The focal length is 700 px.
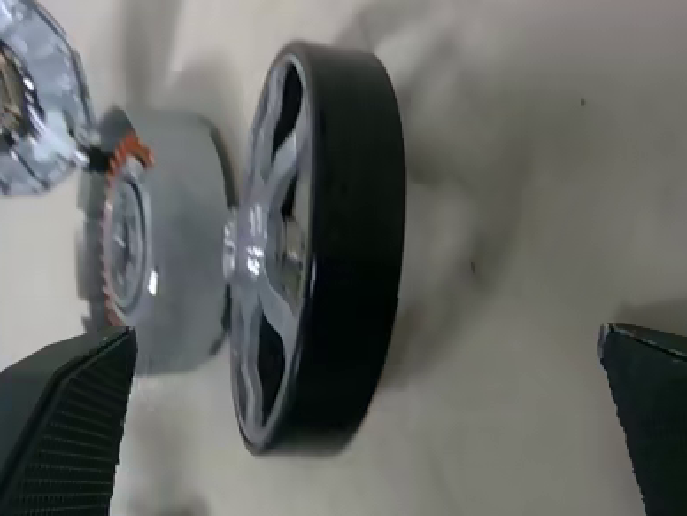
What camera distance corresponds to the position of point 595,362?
0.109 metres

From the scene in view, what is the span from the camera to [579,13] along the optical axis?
11.2 cm

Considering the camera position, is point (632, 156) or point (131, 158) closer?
point (632, 156)

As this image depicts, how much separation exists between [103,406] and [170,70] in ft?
0.682

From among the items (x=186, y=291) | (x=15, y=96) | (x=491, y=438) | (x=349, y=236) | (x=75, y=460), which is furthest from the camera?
(x=15, y=96)

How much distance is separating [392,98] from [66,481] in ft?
0.225

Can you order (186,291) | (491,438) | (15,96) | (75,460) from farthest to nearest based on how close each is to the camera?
(15,96)
(186,291)
(491,438)
(75,460)

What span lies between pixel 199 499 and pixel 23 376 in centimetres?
19.7

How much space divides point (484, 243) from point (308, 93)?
4.6 cm

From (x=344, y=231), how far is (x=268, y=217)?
0.026 metres

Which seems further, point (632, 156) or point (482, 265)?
point (482, 265)

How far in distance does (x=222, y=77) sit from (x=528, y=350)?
0.497ft

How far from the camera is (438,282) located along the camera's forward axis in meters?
0.141

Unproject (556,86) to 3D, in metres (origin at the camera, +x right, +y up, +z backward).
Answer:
(0.034, 0.028, -0.116)

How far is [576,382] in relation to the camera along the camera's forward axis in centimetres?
11.2

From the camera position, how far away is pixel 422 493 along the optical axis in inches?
5.80

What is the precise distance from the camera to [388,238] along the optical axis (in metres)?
0.102

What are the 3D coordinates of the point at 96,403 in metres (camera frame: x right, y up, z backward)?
(-0.030, -0.018, -0.082)

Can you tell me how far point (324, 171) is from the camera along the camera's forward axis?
10.0 centimetres

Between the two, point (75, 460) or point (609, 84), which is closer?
point (75, 460)

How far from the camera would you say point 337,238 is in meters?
0.099

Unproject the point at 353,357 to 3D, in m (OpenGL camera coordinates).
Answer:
(0.001, -0.015, -0.105)

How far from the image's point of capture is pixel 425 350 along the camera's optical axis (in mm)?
145
